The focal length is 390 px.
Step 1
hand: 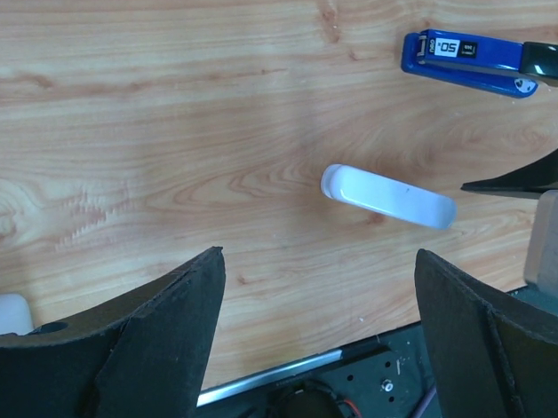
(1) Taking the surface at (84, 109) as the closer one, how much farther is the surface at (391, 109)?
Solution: Behind the surface at (84, 109), at a greater camera distance, sits the surface at (391, 109), by 5.1 centimetres.
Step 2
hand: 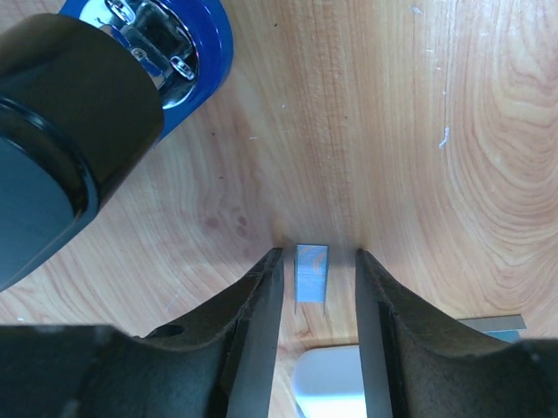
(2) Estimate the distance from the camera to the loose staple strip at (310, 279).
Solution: Along the camera's viewing axis, the loose staple strip at (310, 279) is 15.5 centimetres out.
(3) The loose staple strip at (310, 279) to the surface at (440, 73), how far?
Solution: The surface at (440, 73) lies at a distance from the loose staple strip at (310, 279) of about 9.2 centimetres.
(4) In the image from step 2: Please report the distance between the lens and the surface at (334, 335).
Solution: By my estimate, the surface at (334, 335) is 18.5 centimetres from the camera.
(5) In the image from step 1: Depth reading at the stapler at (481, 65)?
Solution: The stapler at (481, 65) sits 29.3 centimetres from the camera.
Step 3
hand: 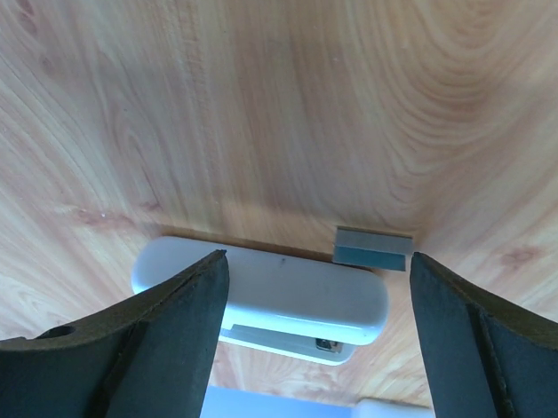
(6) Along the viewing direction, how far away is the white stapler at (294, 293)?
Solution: From where the picture was taken, the white stapler at (294, 293) is about 15.2 centimetres away.
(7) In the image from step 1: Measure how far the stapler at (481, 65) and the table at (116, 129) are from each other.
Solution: distance from the stapler at (481, 65) to the table at (116, 129) is roughly 28.3 centimetres
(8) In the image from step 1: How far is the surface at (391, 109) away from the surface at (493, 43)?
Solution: The segment joining the surface at (391, 109) and the surface at (493, 43) has a length of 9.5 centimetres.
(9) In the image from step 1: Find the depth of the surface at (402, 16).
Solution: From where the picture was taken, the surface at (402, 16) is about 31.9 centimetres away.
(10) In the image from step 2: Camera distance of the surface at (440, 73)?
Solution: The camera is separated from the surface at (440, 73) by 9.8 centimetres.
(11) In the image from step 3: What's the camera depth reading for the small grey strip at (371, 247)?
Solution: The distance between the lens and the small grey strip at (371, 247) is 14.0 centimetres.
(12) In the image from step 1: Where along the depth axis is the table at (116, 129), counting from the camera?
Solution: By my estimate, the table at (116, 129) is 28.6 centimetres from the camera.
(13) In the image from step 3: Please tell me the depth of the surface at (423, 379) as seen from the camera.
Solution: The range from the camera to the surface at (423, 379) is 28.5 centimetres.
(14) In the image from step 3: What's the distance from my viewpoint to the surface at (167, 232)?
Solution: From the lens, the surface at (167, 232) is about 16.9 centimetres away.
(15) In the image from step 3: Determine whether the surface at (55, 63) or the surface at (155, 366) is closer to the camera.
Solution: Measured from the camera, the closer of the surface at (55, 63) and the surface at (155, 366) is the surface at (155, 366).
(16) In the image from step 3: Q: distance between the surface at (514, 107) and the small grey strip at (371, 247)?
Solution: In the real scene, the surface at (514, 107) and the small grey strip at (371, 247) are separated by 6.9 centimetres, point to point.
